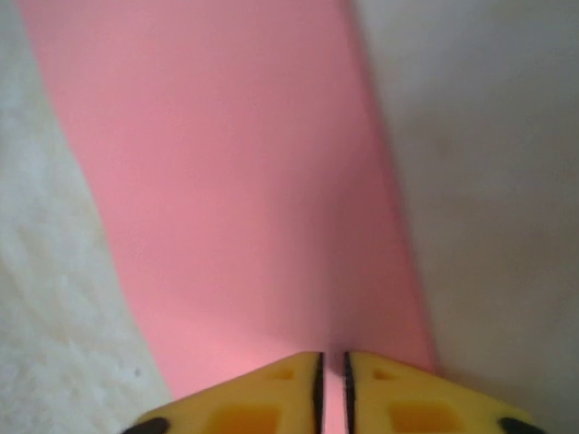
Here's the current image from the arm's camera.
<question>Give me the in-plane correction for aiming the gripper at the thin salmon-pink paper sheet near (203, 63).</question>
<answer>2.7 cm to the left and 6.1 cm up</answer>
<question>If the gripper moves 1 cm in the direction it points, is it still short of the thin salmon-pink paper sheet, or not? Return a boolean.</question>
<answer>True</answer>
